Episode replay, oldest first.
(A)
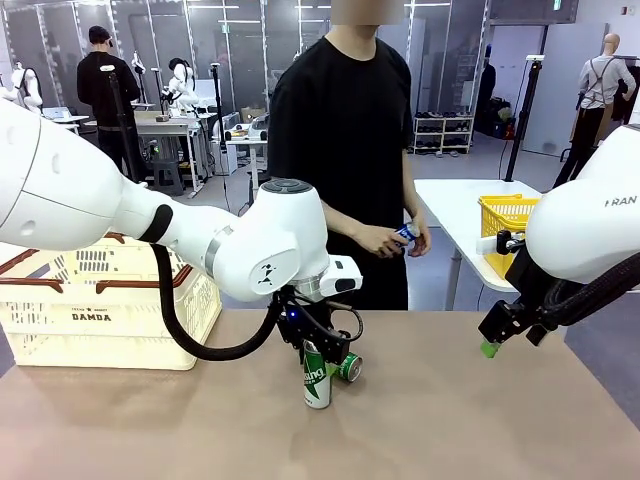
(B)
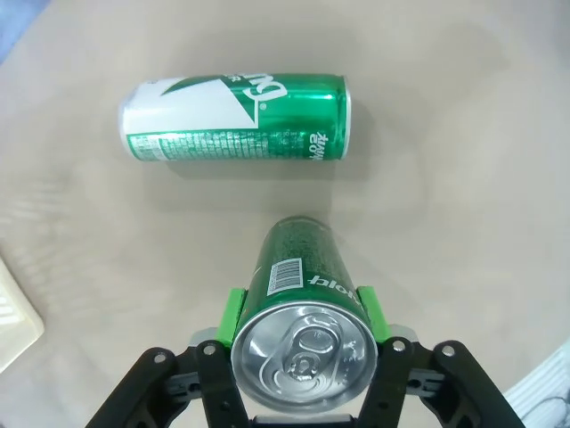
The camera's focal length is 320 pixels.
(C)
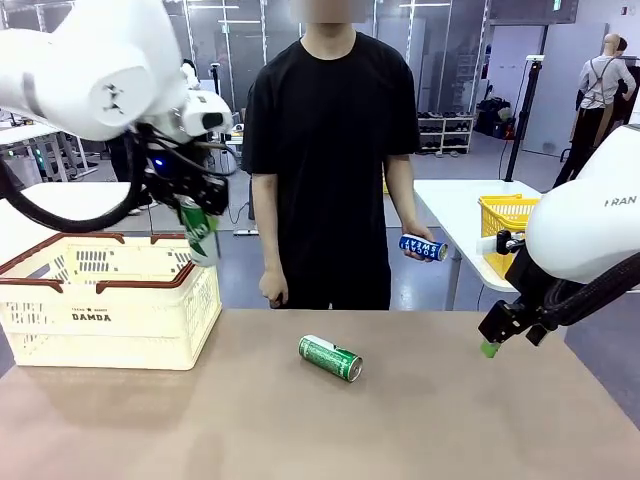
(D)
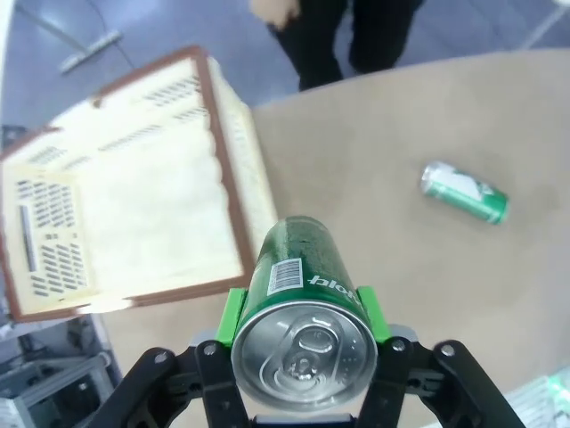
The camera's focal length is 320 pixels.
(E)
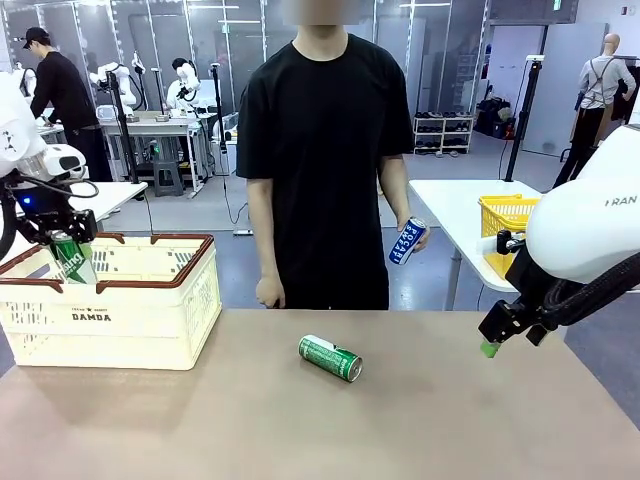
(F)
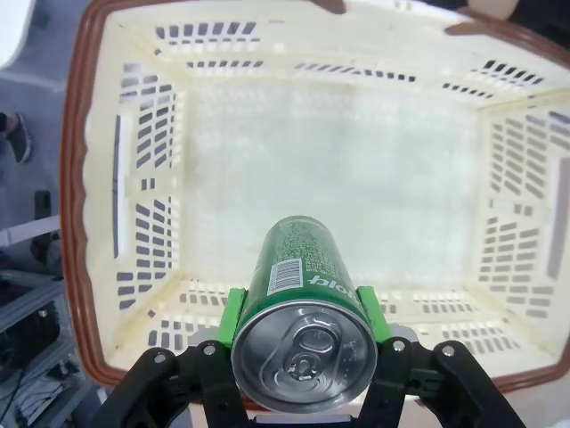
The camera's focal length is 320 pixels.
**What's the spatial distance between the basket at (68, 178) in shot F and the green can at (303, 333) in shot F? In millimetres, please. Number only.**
150

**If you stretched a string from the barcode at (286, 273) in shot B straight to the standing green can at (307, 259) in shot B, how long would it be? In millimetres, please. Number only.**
17

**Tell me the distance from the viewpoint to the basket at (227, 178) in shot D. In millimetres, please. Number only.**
287

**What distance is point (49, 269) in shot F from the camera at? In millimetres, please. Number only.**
1288

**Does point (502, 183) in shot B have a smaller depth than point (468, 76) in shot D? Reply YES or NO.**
YES.

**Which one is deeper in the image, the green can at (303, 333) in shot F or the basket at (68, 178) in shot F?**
basket

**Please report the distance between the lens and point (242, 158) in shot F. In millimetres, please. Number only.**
350

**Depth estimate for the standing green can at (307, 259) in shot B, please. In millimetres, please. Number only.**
137

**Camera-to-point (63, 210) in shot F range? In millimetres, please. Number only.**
155

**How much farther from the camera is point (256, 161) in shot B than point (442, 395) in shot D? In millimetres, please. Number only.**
130

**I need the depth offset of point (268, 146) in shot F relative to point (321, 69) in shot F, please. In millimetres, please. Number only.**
66

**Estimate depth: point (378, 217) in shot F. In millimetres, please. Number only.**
358

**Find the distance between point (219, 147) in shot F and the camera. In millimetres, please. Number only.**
348

